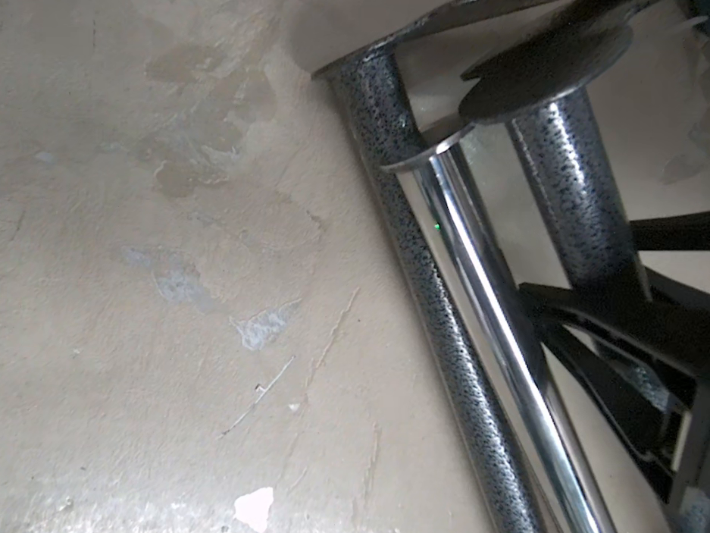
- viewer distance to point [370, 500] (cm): 21.8
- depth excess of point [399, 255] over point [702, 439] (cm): 6.4
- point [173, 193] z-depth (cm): 17.9
